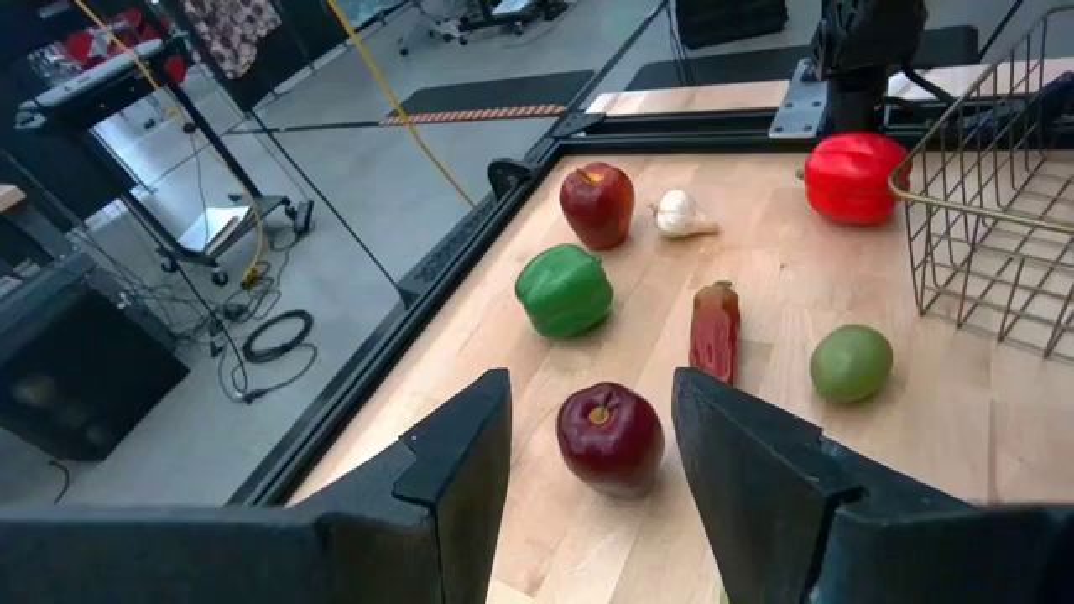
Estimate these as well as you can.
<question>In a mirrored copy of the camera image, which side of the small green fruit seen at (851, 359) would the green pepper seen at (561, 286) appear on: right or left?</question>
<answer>right</answer>
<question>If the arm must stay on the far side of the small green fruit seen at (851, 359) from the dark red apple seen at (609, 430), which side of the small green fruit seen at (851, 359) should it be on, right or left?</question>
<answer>right</answer>
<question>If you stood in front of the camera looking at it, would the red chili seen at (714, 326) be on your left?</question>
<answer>yes</answer>
